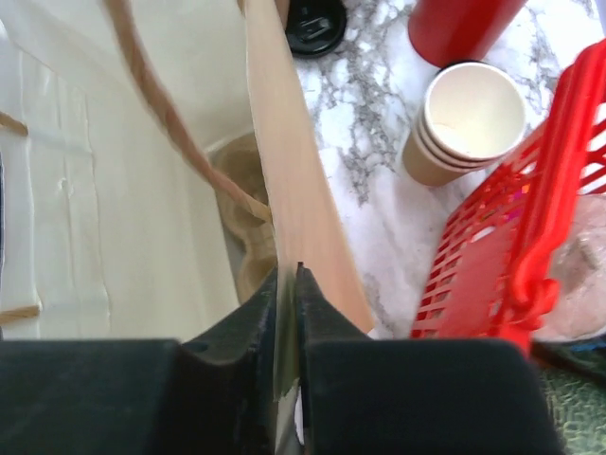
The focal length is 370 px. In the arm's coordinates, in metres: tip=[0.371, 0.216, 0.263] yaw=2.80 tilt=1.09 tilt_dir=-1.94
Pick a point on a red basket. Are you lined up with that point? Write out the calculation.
Red basket: pixel (489, 288)
Going straight down, the gripper lands at: (286, 299)
Gap right in the image ≈ 0.118 m
Gap up in the image ≈ -0.001 m
Image right, in the arm's axes = (cos(yaw), sin(yaw)) = (cos(2.80), sin(2.80)) = (-0.942, 0.335)
Image up, in the arm's axes = (-sin(yaw), cos(yaw)) = (-0.335, -0.942)
Move = gap right × image right + gap up × image up = 0.118 × (-0.942, 0.335) + (-0.001) × (-0.335, -0.942) = (-0.111, 0.040) m
New position = tip + move = (0.371, 0.216) + (-0.111, 0.040) = (0.260, 0.256) m
Distance to move = √((-0.111)² + 0.040²) = 0.118 m
Lined up (within 0.02 m)? 0.118 ≥ 0.02, so no
